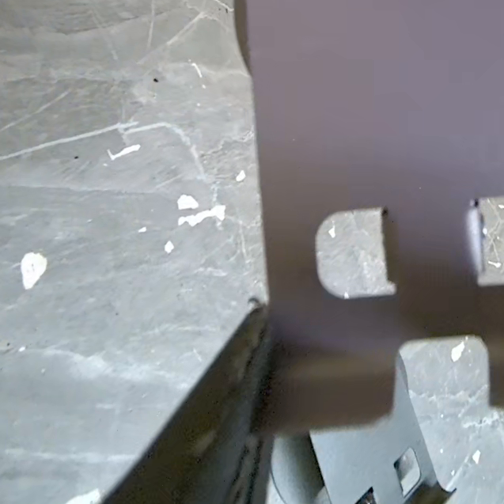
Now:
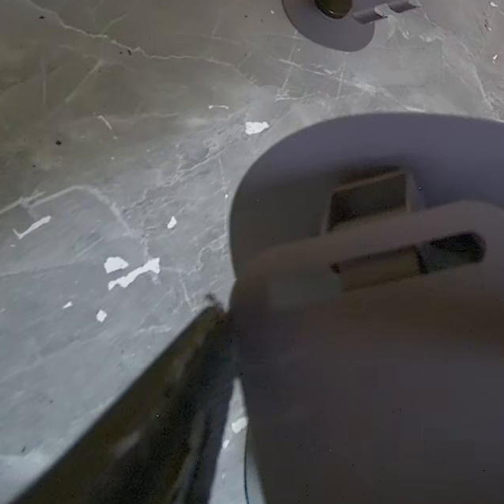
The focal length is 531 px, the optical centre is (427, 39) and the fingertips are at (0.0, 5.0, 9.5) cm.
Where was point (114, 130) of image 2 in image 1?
[203, 79]
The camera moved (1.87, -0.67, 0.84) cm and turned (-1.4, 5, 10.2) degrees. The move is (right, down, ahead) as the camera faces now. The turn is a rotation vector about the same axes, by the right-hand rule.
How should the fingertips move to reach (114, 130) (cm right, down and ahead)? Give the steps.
In image 1: (203, 79)
Lens distortion: small
Corrected for the turn = (203, 79) rotated by (1.4, -5, -10.2) degrees = (157, 112)
Disparity in x = 157 - 114 = 43 px
Pixels from centre = 157 - 427 = -270 px
Depth = (focal length × move right - pixels from centre × move ahead) / disparity = (531 × 1.87 - (-270) × 0.84) / 43 = (992.97 - (-226.8)) / 43 = 1219.77 / 43 = 28.4 cm
Right of the camera ≈ -16.8 cm
Down from the camera ≈ 4.6 cm
From the fingertips = (right, down, depth) - fingertips = (-16.8, 4.6, 28.4) - (0.0, 5.0, 9.5) = (-16.8, -0.4, 18.9) cm
If I closed now, would that point be between the fingertips? no
